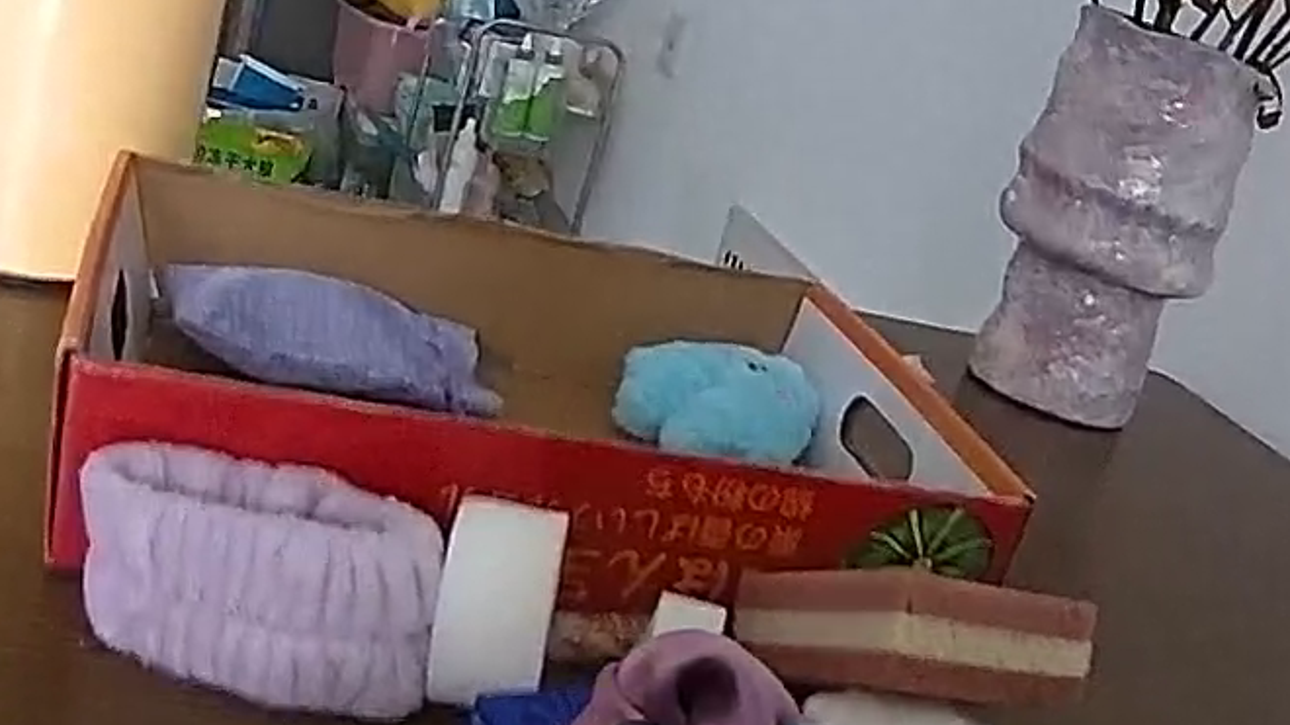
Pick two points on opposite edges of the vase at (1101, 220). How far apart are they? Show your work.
True size ≈ 13.1 cm
Opposite edges: (1009, 187), (1213, 262)
Size in pixels = √((1213 − 1009)² + (262 − 187)²) = 217 px
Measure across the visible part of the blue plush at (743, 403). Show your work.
True size ≈ 8.8 cm
Opposite edges: (621, 387), (820, 414)
Size in pixels = √((820 − 621)² + (414 − 387)²) = 201 px
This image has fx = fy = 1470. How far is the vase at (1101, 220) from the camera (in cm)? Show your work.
Distance from the camera = focal length × true size / size in pixels = 1470 × 13.1 / 217 = 88.7 cm
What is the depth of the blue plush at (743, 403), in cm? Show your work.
Distance from the camera = focal length × true size / size in pixels = 1470 × 8.8 / 201 = 64.4 cm
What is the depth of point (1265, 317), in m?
1.015
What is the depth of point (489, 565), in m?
0.392
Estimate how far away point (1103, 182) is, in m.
0.828
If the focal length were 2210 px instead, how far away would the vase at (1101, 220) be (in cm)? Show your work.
Distance from the camera = focal length × true size / size in pixels = 2210 × 13.1 / 217 = 133.4 cm
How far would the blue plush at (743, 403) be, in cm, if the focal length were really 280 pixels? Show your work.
Distance from the camera = focal length × true size / size in pixels = 280 × 8.8 / 201 = 12.3 cm
